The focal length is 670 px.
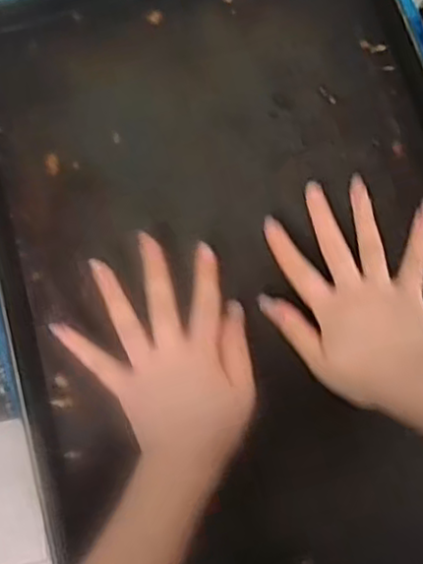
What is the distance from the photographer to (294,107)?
0.60 meters

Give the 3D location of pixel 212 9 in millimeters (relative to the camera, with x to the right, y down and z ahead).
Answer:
(2, -259, 609)

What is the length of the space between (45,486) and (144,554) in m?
0.13

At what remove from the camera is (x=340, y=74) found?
0.60m

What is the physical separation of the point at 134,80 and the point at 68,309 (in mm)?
218

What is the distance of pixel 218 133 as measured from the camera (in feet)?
1.95

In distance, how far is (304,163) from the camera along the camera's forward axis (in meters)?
0.59

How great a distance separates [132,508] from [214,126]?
326mm

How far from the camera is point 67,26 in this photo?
1.981ft

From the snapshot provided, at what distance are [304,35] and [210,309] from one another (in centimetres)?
27.8

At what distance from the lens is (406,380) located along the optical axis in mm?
469

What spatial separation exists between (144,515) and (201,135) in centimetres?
31.9

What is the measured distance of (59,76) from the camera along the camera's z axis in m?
0.60

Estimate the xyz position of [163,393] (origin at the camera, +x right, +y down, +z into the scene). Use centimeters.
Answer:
(-3.5, 8.0, 50.8)

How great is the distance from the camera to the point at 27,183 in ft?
1.93

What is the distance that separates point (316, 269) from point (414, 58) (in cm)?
21.1

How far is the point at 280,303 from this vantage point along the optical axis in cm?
53.9

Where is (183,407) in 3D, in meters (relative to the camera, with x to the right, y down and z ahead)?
(-0.020, 0.090, 0.499)
